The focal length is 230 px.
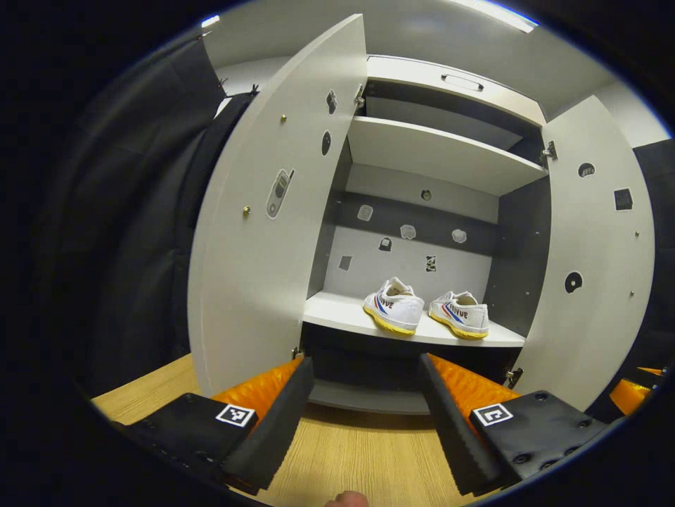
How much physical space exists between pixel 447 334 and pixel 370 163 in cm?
53.6

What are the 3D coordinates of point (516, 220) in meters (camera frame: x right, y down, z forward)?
(0.461, -0.102, 0.444)

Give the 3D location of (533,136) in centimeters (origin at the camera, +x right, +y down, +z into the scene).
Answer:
(48.2, -35.1, 32.9)

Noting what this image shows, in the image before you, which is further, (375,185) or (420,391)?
(375,185)

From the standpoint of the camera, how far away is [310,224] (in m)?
0.319

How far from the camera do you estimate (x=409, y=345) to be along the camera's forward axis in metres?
0.587

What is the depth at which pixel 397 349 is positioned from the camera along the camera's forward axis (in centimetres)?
59.5

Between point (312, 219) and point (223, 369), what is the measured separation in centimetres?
24.8

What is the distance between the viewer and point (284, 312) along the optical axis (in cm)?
27.6

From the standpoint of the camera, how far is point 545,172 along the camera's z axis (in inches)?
11.96

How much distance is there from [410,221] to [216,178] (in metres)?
0.569

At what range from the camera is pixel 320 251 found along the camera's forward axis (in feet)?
1.685

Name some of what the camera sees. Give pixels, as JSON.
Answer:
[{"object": "pale wood-grain floor", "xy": [353, 456]}]

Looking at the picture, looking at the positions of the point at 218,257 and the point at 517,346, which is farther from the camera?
the point at 517,346

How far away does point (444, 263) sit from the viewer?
60.2 cm

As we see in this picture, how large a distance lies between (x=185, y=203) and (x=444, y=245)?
0.944 meters

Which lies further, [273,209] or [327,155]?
[327,155]

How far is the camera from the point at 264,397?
0.290 feet
